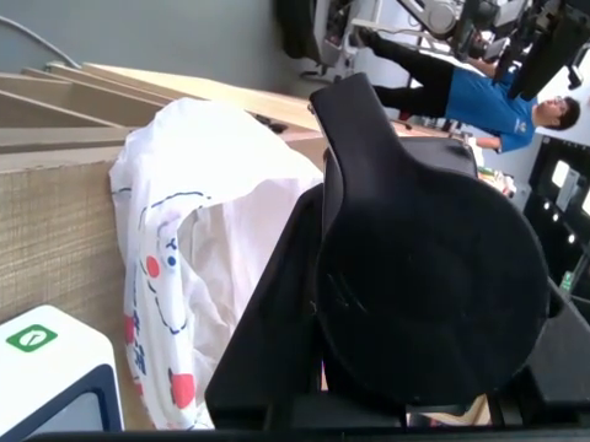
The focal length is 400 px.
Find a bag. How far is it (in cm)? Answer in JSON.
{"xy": [209, 177], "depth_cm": 26.8}
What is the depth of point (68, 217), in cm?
24.3
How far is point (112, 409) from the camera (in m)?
0.242
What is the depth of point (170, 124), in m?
0.277
